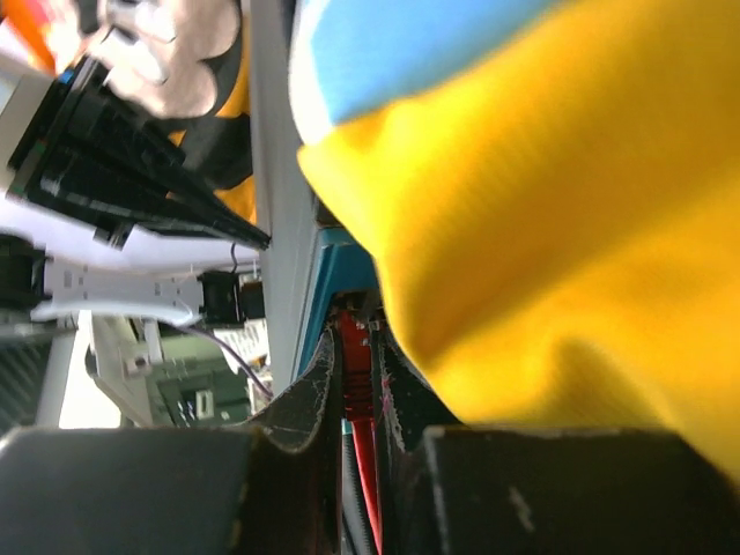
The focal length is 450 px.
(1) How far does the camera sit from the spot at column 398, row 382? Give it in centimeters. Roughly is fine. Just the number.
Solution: 10
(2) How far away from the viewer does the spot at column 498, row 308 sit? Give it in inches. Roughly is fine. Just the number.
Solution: 2
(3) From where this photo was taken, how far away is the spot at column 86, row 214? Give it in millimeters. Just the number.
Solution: 252
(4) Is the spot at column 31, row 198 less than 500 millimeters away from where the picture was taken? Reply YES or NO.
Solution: YES
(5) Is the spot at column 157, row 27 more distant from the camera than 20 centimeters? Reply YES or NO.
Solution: YES
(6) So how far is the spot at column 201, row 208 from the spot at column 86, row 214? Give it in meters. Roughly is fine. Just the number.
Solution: 0.06
